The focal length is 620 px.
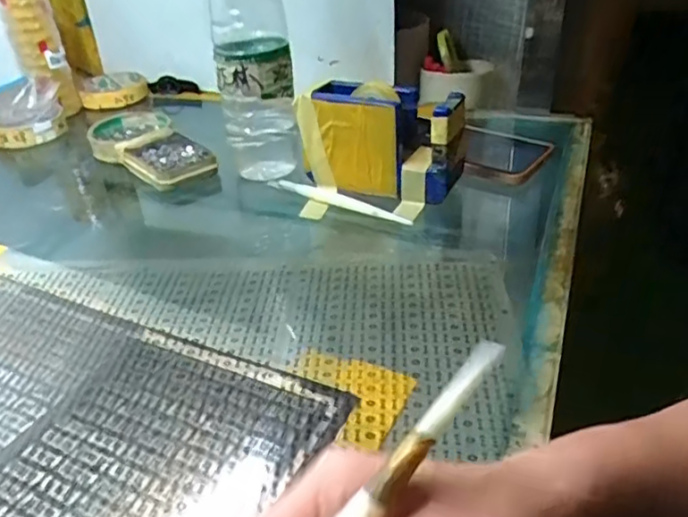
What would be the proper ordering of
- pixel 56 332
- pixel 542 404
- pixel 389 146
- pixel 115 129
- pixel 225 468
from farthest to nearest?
1. pixel 115 129
2. pixel 389 146
3. pixel 56 332
4. pixel 542 404
5. pixel 225 468

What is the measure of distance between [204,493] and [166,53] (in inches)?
25.45

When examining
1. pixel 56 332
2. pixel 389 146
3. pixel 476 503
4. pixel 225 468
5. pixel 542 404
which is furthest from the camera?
pixel 389 146

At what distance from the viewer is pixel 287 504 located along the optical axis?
0.635 feet

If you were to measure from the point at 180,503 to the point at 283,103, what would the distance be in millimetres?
359

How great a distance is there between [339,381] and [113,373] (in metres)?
0.13

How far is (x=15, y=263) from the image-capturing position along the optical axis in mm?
463

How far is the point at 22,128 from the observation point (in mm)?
679

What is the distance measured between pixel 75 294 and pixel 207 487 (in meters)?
0.20

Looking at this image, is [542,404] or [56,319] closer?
[542,404]

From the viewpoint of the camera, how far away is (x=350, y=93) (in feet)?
1.67

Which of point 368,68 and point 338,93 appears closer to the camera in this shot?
point 338,93

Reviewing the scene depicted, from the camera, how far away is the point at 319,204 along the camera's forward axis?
1.716 feet

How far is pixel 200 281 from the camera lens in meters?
0.42

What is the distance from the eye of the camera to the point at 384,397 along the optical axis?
319 millimetres

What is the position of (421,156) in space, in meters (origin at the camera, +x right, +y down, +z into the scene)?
(0.063, -0.083, 0.503)

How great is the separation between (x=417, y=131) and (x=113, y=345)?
307 mm

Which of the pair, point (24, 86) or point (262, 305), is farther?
point (24, 86)

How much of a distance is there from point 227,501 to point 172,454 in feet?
0.14

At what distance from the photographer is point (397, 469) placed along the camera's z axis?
187mm

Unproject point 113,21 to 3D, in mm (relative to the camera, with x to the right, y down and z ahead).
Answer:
(-302, -311, 809)

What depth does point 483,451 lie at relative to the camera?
292mm

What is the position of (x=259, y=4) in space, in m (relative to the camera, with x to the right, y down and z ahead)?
(-0.071, -0.213, 0.517)
